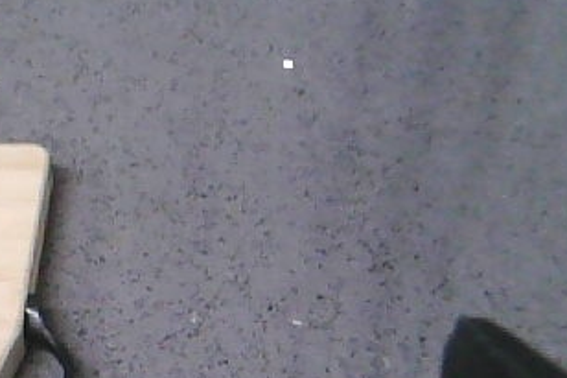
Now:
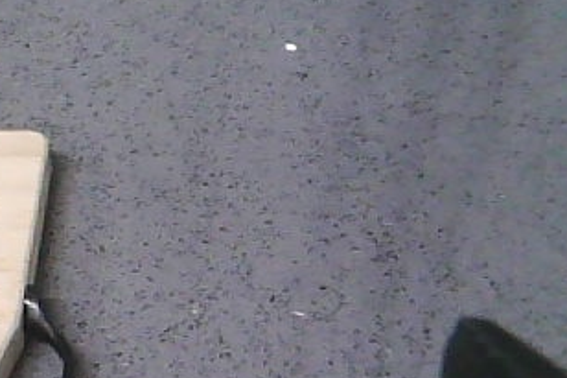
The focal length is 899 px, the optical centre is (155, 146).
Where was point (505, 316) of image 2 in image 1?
[501, 322]
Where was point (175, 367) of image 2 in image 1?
[174, 374]
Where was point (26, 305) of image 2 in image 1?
[27, 313]
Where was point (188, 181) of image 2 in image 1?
[187, 194]
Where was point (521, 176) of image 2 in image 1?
[515, 188]
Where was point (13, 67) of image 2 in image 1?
[15, 83]
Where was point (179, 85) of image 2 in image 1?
[178, 101]
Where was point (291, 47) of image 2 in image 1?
[289, 64]
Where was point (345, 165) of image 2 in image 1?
[341, 178]
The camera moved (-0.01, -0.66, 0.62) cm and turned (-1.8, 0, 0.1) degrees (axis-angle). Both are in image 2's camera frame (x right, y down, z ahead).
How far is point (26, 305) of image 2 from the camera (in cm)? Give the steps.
In image 1: (27, 313)
Lens distortion: small
Corrected for the turn = (27, 313) rotated by (1.8, 0, -0.1) degrees = (28, 284)
Shift in y = 284 − 305 = -21 px
Pixels from centre = 284 − 146 = 138 px
Depth = (focal length × move down − pixels from centre × move ahead) / shift = (899 × (-0.66) − 138 × 0.62) / (-21) = (-593.34 − 85.56) / (-21) = -678.9 / (-21) = 32.3 cm
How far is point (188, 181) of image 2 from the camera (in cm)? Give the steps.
In image 1: (187, 194)
Lens distortion: small
Corrected for the turn = (187, 194) rotated by (1.8, 0, -0.1) degrees = (187, 166)
Shift in y = 166 − 181 = -15 px
Pixels from centre = 166 − 146 = 20 px
Depth = (focal length × move down − pixels from centre × move ahead) / shift = (899 × (-0.66) − 20 × 0.62) / (-15) = (-593.34 − 12.4) / (-15) = -605.74 / (-15) = 40.4 cm
